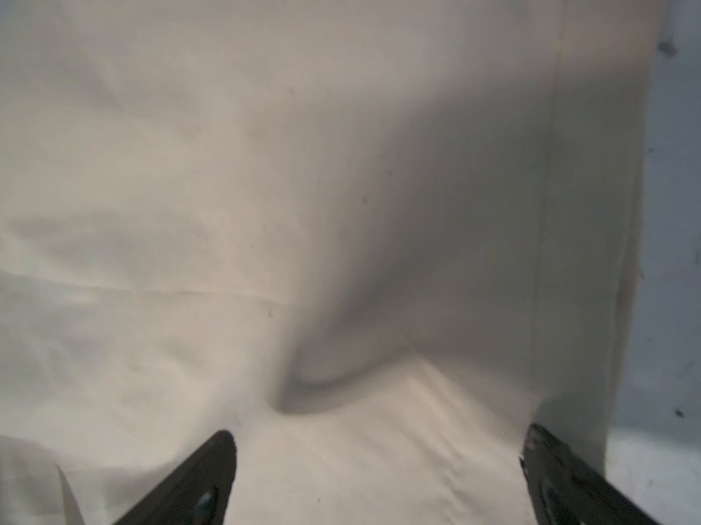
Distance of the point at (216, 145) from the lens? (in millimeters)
113mm.
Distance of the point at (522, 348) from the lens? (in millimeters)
102mm.
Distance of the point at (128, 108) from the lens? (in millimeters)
115mm.
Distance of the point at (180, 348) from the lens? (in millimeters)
132mm.
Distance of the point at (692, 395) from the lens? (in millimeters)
85mm.
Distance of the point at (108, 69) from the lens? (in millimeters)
114mm.
